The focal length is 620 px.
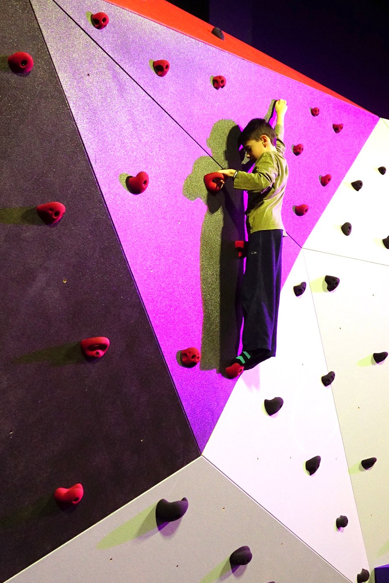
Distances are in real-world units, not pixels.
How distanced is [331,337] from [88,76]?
5.50 ft

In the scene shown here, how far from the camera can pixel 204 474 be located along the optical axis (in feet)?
7.97

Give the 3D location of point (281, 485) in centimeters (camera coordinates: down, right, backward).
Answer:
(88, 39, -272)

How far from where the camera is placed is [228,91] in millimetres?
2899

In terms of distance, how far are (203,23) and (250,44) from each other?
4.29 feet

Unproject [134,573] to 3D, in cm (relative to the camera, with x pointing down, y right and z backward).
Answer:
(103, -22, -218)

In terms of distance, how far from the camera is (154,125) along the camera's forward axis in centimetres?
255

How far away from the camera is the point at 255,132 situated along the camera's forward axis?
2829 mm

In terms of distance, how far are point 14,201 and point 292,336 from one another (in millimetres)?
1466

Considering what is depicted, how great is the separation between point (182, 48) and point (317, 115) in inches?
36.0

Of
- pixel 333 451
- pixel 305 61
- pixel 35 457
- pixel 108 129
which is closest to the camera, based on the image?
pixel 35 457

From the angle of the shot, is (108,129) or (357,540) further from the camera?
(357,540)

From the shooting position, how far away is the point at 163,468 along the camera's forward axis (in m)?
2.32

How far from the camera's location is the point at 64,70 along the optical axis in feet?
7.46

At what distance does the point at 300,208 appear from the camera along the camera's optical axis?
3114 millimetres

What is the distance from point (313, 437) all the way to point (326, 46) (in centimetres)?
316

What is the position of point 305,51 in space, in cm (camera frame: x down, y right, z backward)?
(-171, 81, -463)

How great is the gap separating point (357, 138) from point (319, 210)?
1.90 ft

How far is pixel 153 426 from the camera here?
2.32 metres

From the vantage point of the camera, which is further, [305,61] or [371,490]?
[305,61]

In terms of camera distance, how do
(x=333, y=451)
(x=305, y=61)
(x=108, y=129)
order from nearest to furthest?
(x=108, y=129), (x=333, y=451), (x=305, y=61)

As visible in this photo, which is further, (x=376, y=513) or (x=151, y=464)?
(x=376, y=513)

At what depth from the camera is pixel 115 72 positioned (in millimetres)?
2444
